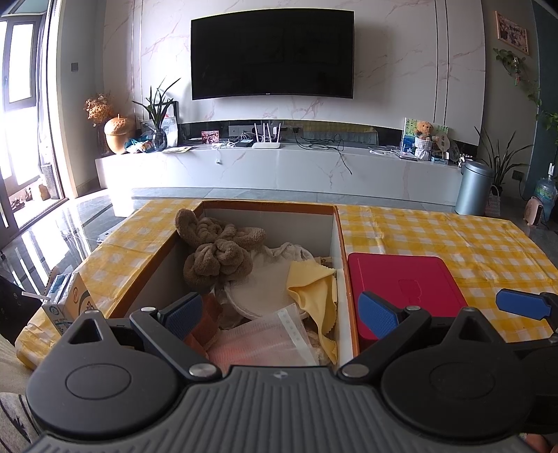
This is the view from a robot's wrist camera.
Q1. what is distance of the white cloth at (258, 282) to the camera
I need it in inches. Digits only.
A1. 13.1

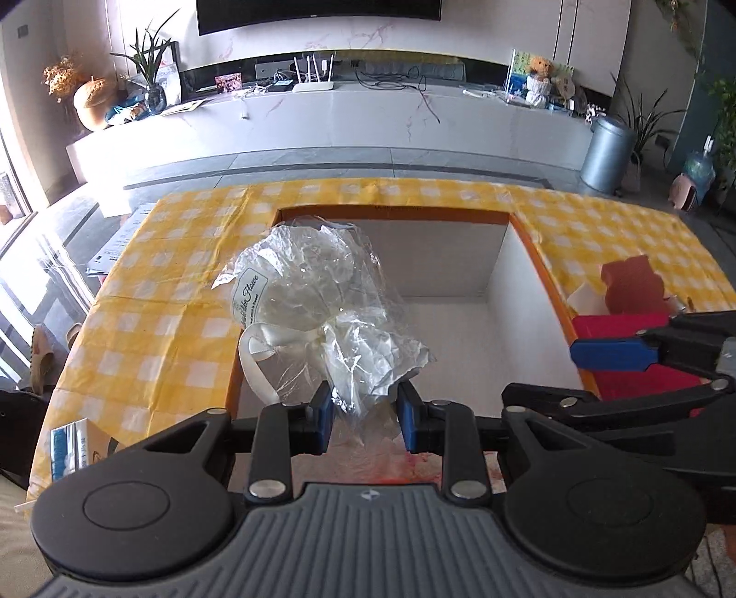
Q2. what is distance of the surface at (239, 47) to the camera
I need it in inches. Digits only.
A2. 52.4

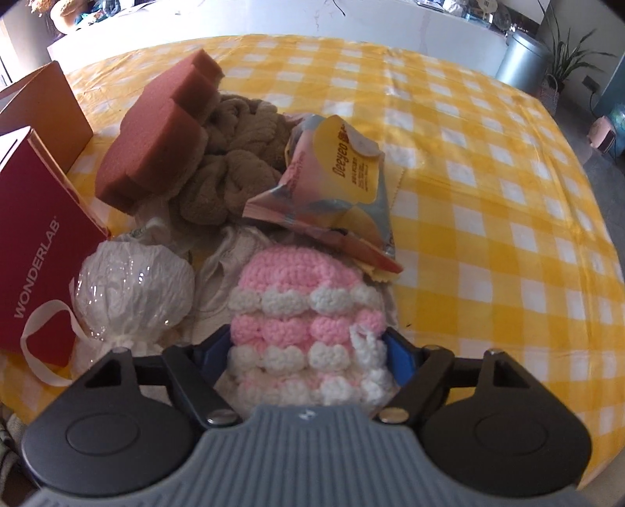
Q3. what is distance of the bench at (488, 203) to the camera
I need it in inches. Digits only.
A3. 8.7

